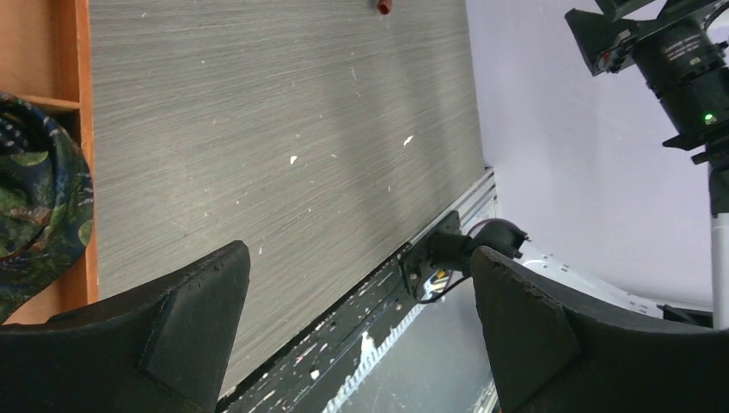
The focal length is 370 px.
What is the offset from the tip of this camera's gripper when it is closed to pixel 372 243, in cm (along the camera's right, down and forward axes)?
(1.4, 3.1, 38.1)

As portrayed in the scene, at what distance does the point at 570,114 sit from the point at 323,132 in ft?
1.699

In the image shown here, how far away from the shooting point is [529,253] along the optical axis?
0.561m

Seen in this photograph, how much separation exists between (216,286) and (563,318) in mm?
96

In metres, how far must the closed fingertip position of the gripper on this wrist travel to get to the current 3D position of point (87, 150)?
0.194

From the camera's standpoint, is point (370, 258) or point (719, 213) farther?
point (370, 258)

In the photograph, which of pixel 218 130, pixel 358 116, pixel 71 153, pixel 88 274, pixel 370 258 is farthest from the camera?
pixel 370 258

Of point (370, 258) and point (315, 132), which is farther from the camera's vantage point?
point (370, 258)

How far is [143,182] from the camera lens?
297 millimetres

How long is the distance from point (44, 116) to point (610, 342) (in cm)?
25.5

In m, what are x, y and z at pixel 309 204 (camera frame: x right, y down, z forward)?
(-0.064, -0.005, 0.435)

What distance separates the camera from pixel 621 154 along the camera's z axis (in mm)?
680

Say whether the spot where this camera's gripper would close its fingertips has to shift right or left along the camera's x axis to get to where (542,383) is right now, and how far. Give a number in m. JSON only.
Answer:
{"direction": "right", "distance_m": 0.046}

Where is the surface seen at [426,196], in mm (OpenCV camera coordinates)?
(107, -21, 639)

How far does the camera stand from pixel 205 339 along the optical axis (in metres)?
0.107

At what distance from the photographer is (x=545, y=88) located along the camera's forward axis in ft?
2.323

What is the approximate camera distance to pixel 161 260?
1.020 ft

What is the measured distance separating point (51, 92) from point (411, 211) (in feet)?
1.525

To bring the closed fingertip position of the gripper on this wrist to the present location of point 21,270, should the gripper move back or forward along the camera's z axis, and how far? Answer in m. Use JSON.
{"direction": "forward", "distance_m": 0.061}

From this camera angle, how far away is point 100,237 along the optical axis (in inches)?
10.85

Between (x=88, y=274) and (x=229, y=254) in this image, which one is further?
(x=88, y=274)

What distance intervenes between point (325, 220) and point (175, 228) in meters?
0.179

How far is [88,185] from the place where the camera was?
225 mm

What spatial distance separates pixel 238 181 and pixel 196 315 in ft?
0.912

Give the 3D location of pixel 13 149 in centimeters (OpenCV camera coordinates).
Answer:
(-17.6, -3.0, 18.4)

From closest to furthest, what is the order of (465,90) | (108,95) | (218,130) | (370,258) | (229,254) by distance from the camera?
1. (229,254)
2. (108,95)
3. (218,130)
4. (370,258)
5. (465,90)

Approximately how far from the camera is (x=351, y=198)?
0.489 metres
